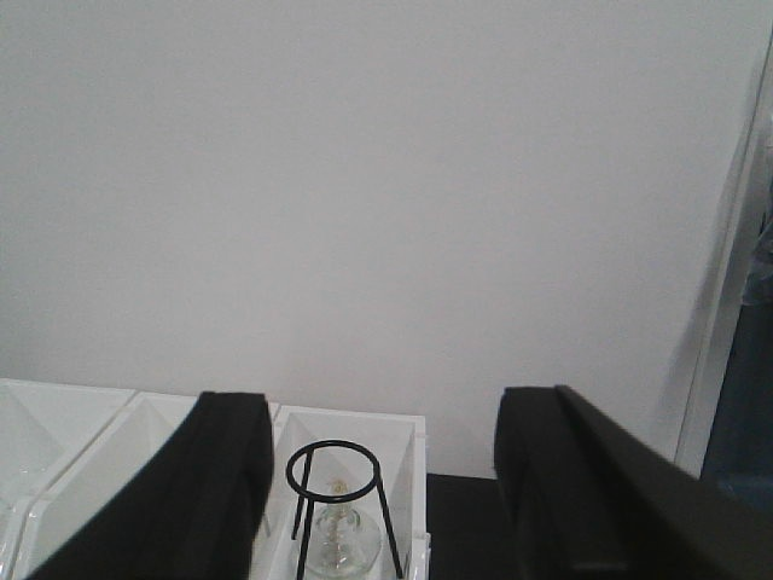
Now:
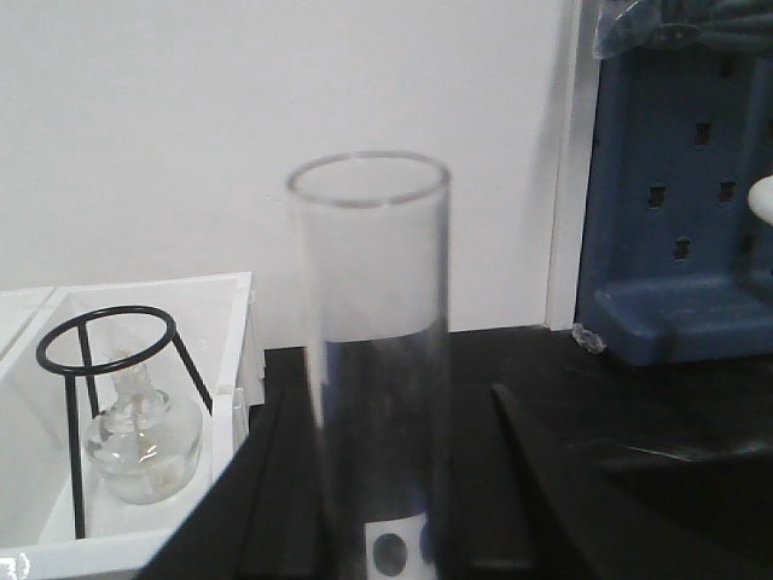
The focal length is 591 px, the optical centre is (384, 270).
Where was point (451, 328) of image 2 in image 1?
hidden
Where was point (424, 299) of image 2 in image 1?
out of view
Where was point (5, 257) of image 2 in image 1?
[239, 368]
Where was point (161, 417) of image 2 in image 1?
[353, 534]
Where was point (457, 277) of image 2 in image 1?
hidden
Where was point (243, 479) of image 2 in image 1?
on the gripper
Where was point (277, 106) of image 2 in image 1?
[464, 288]
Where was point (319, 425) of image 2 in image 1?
out of view
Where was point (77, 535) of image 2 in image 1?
out of view
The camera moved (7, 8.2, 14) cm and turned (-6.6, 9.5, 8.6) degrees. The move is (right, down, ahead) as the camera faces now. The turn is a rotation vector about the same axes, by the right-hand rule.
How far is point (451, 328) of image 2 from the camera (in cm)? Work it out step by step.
Match in image 1: hidden, so can't triangulate
Estimated depth ≈ 62.2 cm
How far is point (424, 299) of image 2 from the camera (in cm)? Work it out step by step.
Match in image 1: out of view, so can't triangulate
Estimated depth ≈ 8.9 cm
